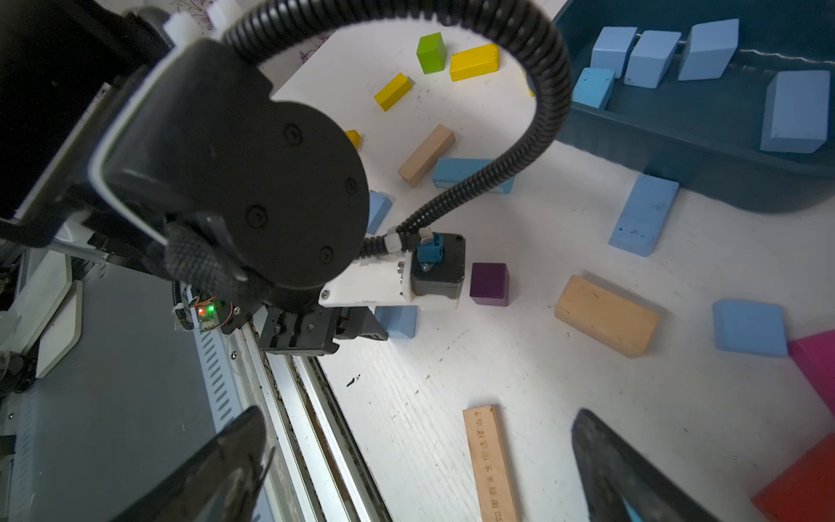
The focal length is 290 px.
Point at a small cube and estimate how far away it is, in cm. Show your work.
Position in the image: (491, 276)
Edge pixels: (471, 283), (508, 285)
Size in pixels = √((508 − 471)² + (285 − 283)²) = 37 px
Actual size ≈ 3.1 cm
Distance from the camera = focal length × actual size / size in pixels = 290 × 3.1 / 37 = 24.3 cm
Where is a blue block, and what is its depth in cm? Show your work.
Position in the image: (639, 225)
Edge pixels: (629, 251), (658, 177)
Size in pixels = √((658 − 629)² + (251 − 177)²) = 79 px
Actual size ≈ 6.4 cm
Distance from the camera = focal length × actual size / size in pixels = 290 × 6.4 / 79 = 23.5 cm
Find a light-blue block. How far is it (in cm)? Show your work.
Position in the image: (749, 330)
Edge pixels: (747, 353), (753, 301)
Size in pixels = √((753 − 747)² + (353 − 301)²) = 52 px
Actual size ≈ 3.3 cm
Distance from the camera = focal length × actual size / size in pixels = 290 × 3.3 / 52 = 18.4 cm
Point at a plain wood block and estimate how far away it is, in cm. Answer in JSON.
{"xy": [616, 321], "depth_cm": 20.7}
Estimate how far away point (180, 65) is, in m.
0.068
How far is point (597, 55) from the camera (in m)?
0.290
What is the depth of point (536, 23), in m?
0.061
